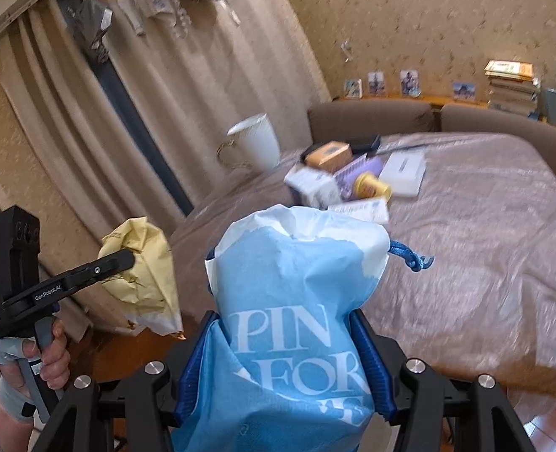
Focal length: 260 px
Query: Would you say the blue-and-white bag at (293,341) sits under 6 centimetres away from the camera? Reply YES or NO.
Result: NO
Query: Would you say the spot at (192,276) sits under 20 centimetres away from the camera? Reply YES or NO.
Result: NO
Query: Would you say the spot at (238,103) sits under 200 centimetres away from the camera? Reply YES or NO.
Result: YES
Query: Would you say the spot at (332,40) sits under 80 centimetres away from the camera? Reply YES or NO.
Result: NO
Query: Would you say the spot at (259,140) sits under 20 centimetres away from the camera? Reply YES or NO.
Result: NO
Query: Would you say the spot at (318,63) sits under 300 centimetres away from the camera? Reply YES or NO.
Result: YES
